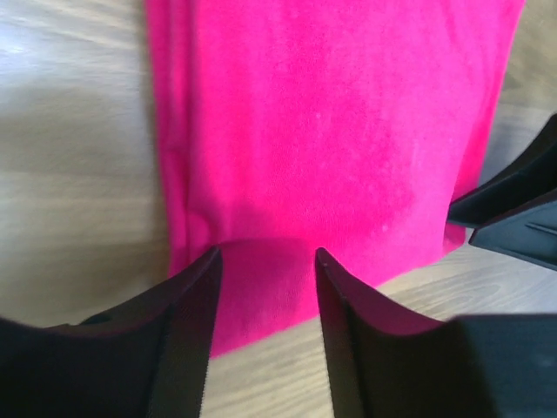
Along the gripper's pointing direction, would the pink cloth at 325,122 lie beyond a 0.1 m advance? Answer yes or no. No
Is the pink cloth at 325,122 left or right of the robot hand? Right, as far as I can tell.
